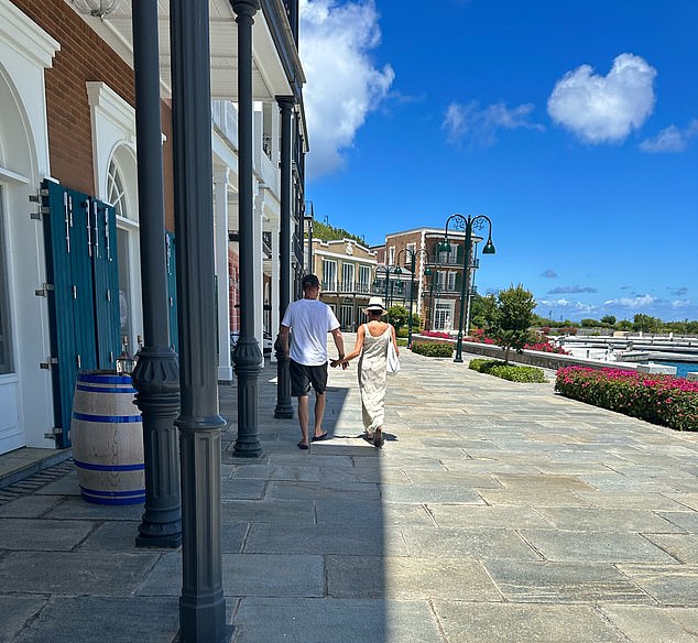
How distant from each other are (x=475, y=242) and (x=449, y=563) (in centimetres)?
5007

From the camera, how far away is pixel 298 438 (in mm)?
5414

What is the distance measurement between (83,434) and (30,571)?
969 mm

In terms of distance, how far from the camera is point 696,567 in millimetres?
2865

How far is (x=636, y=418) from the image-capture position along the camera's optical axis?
7652mm

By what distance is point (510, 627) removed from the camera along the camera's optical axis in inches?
87.6

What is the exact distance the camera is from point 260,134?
11.3m

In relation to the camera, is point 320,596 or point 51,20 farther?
point 51,20

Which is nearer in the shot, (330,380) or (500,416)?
(500,416)

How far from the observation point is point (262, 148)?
473 inches

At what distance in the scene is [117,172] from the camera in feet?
20.2

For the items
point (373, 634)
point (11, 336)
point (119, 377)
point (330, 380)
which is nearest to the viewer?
point (373, 634)

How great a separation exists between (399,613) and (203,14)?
300cm

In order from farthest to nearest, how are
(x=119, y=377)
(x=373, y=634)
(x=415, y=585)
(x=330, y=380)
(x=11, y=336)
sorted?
(x=330, y=380) > (x=11, y=336) > (x=119, y=377) > (x=415, y=585) > (x=373, y=634)

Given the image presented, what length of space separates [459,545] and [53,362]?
4.05 metres

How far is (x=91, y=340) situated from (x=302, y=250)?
15018 mm

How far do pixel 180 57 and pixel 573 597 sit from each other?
3.39 metres

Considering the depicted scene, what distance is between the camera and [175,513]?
113 inches

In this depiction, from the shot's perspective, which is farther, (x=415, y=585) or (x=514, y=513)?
(x=514, y=513)

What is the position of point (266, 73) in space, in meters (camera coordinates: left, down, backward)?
(1.02, -3.10, -5.53)

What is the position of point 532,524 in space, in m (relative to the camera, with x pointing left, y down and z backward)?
(-1.40, 1.55, -3.38)

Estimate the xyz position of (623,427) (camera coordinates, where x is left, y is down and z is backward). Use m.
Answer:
(-4.30, 1.66, -6.93)

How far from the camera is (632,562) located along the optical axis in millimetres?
2902
